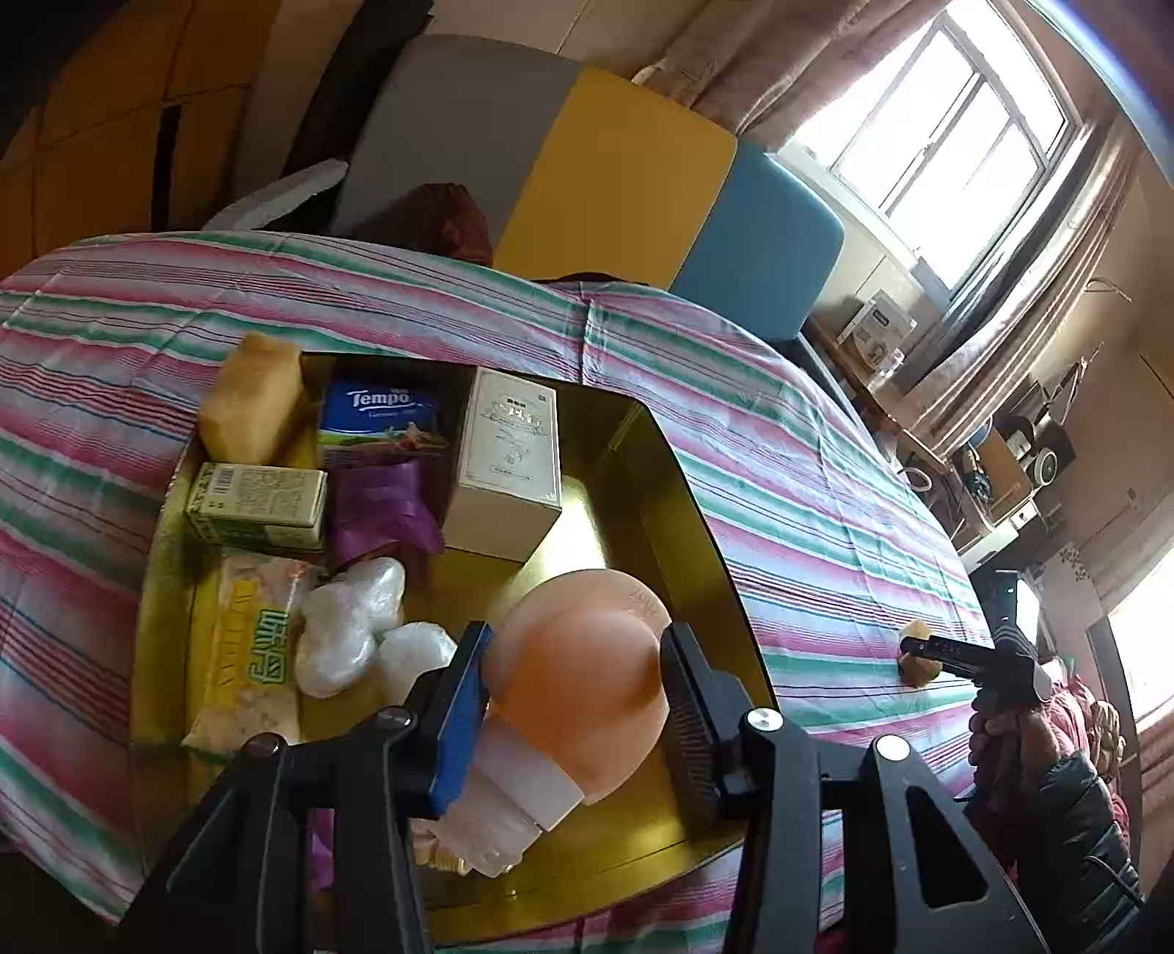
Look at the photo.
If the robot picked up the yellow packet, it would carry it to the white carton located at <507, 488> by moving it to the right in the frame.
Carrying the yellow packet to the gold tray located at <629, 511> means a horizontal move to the right in the frame.
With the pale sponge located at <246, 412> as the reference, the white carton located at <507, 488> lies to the right in the picture.
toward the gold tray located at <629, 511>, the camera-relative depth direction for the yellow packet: farther
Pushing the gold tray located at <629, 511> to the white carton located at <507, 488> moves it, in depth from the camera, closer
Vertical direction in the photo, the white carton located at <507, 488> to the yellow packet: down.
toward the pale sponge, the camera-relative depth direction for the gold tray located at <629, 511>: closer
